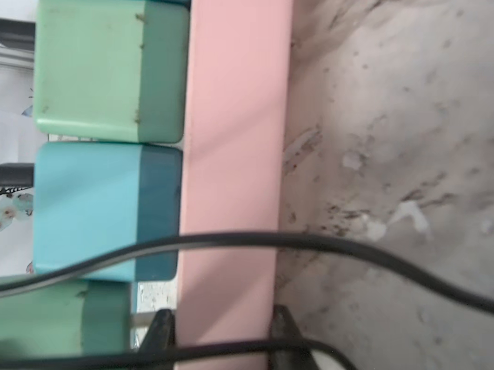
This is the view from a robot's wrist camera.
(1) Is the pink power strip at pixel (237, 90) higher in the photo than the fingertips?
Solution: yes
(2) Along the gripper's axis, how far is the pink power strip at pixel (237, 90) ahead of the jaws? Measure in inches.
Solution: 0.5 in
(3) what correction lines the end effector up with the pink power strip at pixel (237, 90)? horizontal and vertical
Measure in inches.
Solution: right by 0.2 in, up by 2.6 in
